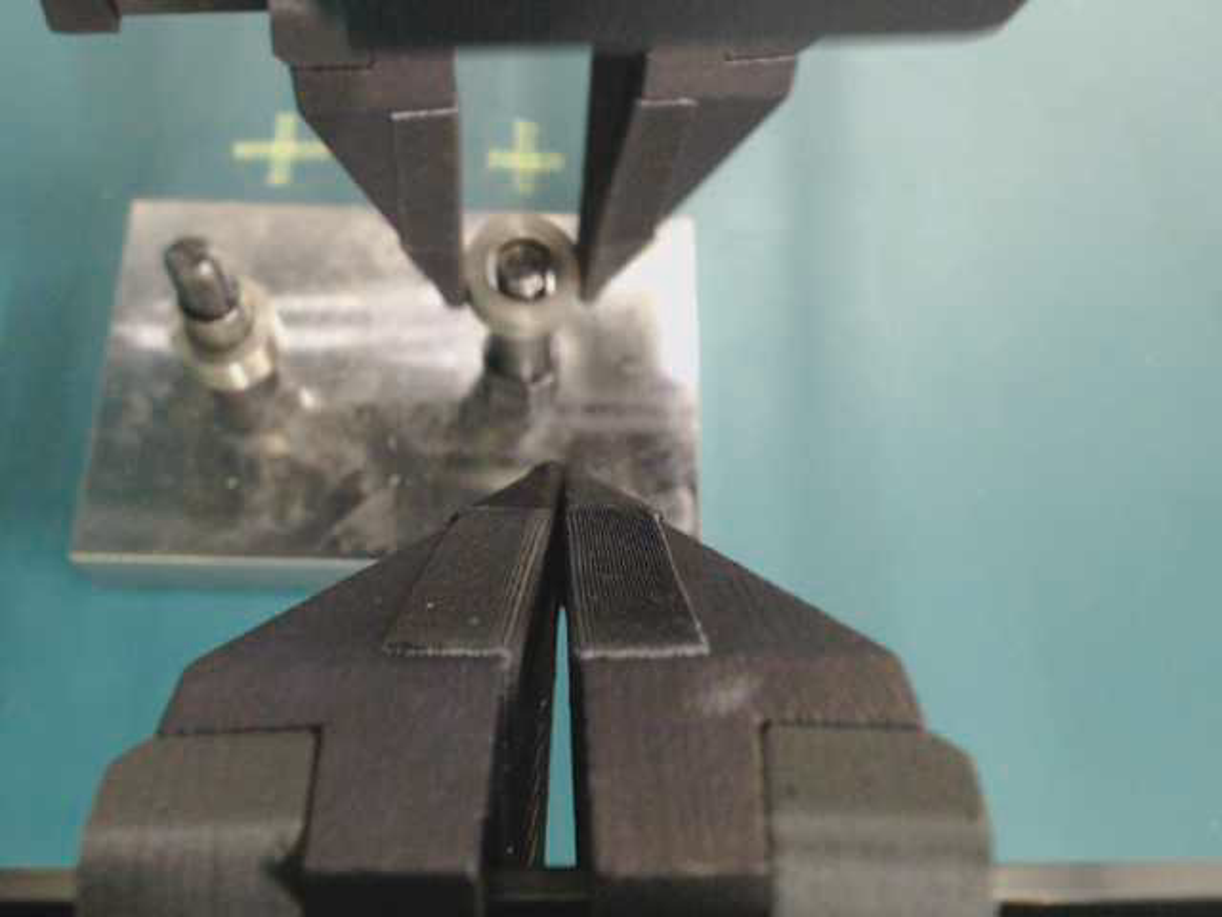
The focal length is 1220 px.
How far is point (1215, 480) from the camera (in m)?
0.329
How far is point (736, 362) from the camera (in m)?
0.336
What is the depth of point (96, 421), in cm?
29.6
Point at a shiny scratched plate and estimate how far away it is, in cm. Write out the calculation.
Pixel: (384, 434)
Endpoints: (101, 390), (695, 409)
Apparent size = √((695 - 101)² + (409 - 390)²) = 594 px
Actual size ≈ 14.7 cm
Distance = focal length · actual size / apparent size = 1220 · 14.7 / 594 = 30.2 cm
